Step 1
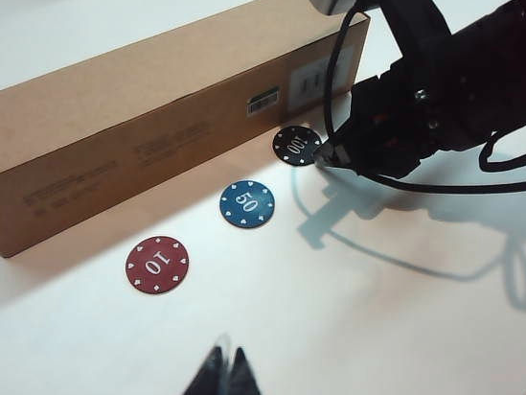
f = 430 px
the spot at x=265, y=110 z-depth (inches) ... 12.8
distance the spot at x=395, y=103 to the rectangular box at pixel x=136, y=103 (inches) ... 5.9
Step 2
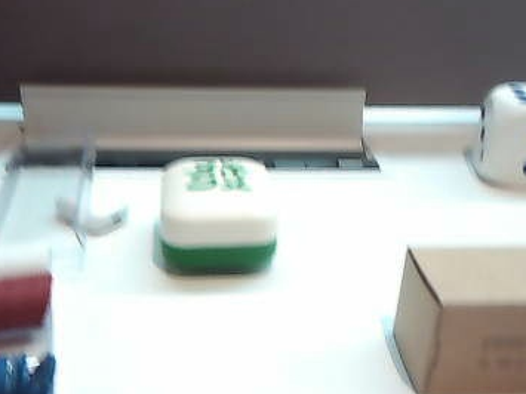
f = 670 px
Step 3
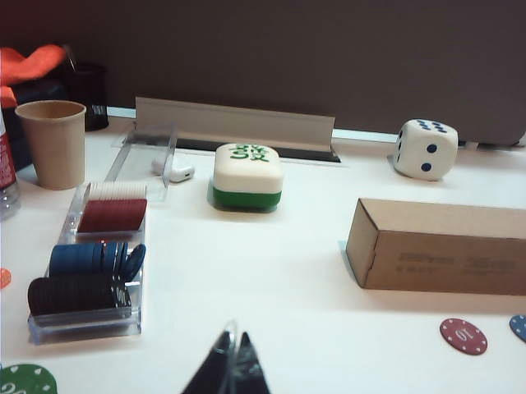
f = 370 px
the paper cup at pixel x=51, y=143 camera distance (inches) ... 17.0
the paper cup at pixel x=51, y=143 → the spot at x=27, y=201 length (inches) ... 2.9
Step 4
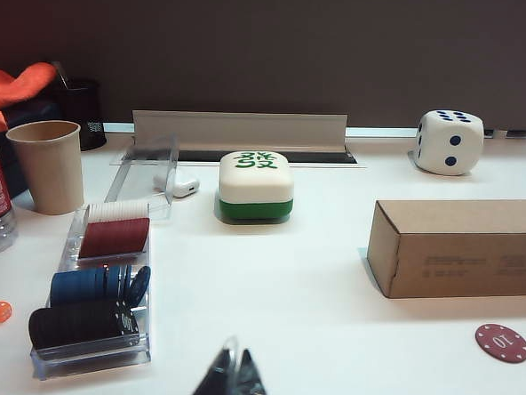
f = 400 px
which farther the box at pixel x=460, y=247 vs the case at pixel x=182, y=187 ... case
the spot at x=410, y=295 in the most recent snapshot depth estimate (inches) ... 14.1
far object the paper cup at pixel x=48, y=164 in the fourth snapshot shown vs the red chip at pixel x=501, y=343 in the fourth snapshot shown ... paper cup
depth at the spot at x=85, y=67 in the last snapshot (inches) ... 26.9
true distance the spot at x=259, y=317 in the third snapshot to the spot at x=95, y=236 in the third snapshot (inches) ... 7.1
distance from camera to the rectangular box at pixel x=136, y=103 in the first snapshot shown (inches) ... 10.3
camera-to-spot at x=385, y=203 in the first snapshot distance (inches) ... 12.2
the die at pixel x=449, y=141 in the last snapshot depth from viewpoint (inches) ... 23.3
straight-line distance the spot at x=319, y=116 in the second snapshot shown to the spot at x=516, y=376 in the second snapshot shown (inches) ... 16.3
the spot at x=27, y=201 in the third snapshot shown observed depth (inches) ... 17.1
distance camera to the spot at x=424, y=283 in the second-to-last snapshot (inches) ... 14.5
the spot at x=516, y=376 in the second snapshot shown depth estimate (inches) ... 15.3
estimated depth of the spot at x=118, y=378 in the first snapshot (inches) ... 9.4
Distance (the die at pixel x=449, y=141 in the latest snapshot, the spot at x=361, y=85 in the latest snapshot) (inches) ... 7.8
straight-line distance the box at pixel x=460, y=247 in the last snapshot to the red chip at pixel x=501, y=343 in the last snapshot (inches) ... 3.1
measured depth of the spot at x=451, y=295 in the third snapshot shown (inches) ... 14.7
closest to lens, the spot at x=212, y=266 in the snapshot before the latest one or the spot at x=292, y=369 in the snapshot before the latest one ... spot at x=292, y=369 in the snapshot before the latest one
